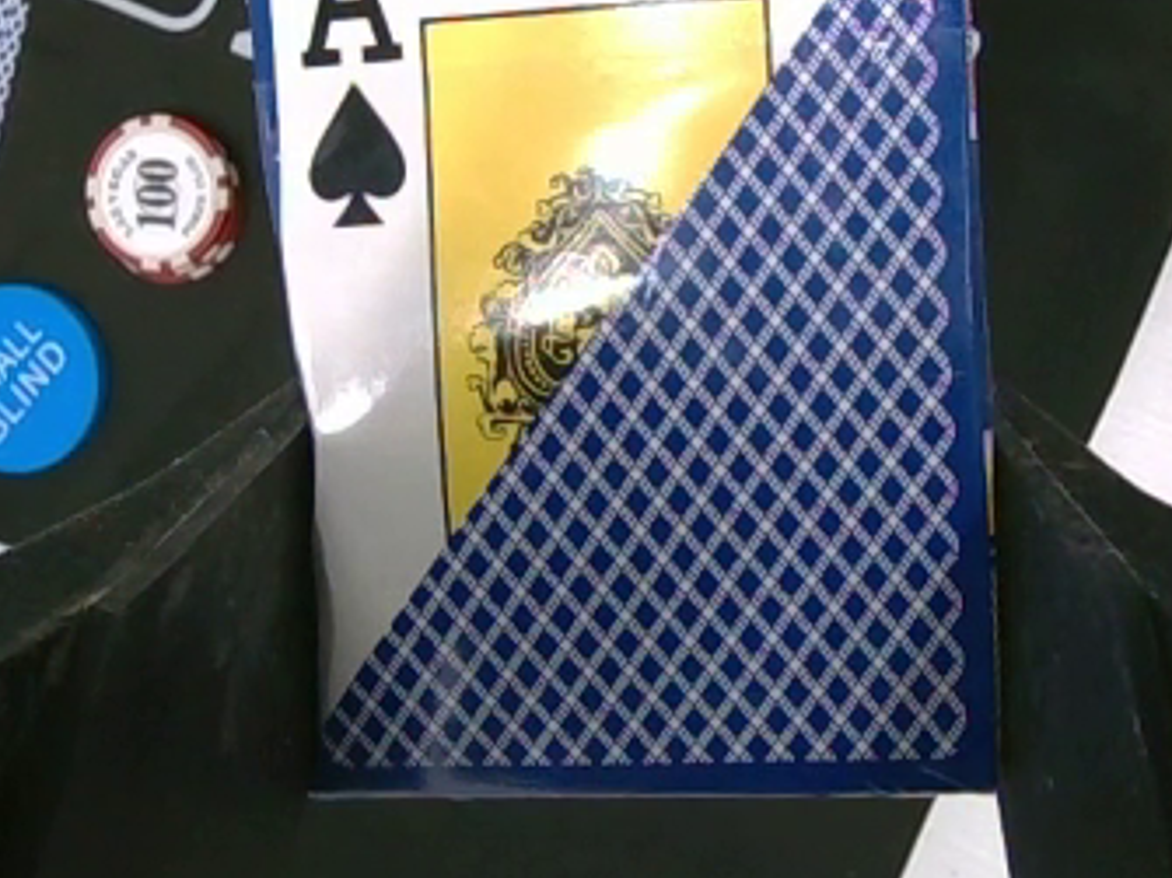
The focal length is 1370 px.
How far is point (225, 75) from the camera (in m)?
0.357
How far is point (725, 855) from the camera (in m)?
0.341
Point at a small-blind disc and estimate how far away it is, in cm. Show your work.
Pixel: (15, 379)
Edge pixels: (15, 285), (15, 473)
Size in the image = 473 − 285 = 188 px
Actual size ≈ 5.1 cm
Depth = focal length × actual size ÷ size in the image = 1370 × 5.1 ÷ 188 = 37.2 cm
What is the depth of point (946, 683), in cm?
12.0
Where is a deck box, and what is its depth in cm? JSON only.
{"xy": [645, 264], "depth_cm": 11.9}
